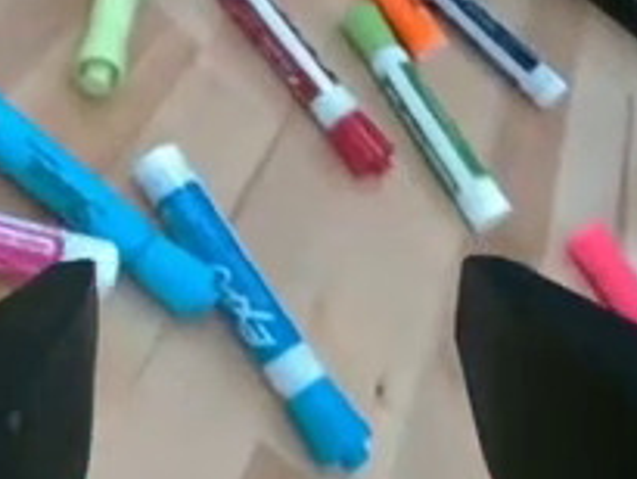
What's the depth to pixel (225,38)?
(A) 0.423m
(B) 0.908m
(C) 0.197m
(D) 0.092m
A

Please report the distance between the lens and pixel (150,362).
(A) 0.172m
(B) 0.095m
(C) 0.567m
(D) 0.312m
D

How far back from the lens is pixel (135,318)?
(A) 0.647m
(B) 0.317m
B

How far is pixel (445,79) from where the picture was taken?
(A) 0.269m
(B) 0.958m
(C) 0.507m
C

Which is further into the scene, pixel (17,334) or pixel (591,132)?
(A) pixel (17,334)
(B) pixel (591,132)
B

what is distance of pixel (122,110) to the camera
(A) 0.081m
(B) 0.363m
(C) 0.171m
B

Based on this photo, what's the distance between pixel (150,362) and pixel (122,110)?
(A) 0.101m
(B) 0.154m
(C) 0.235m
A

